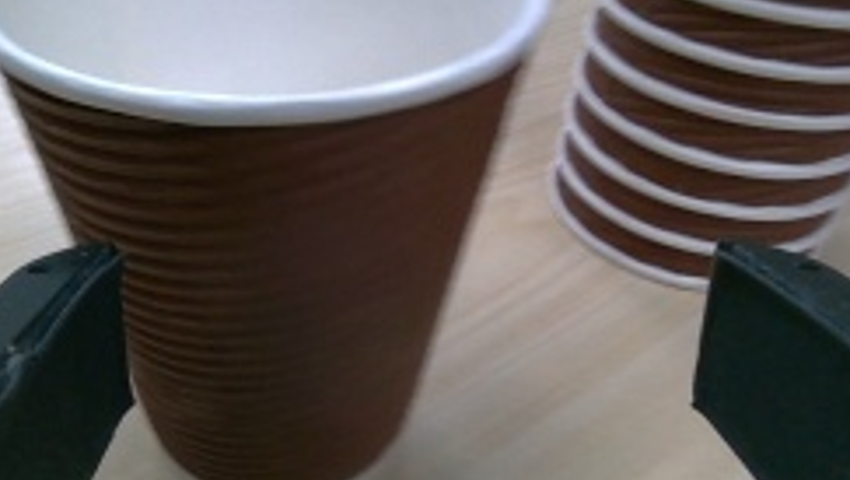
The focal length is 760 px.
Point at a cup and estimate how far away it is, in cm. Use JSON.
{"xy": [260, 43], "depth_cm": 16.5}
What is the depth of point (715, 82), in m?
0.191
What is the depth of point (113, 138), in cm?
10.1
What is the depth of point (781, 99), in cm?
18.7
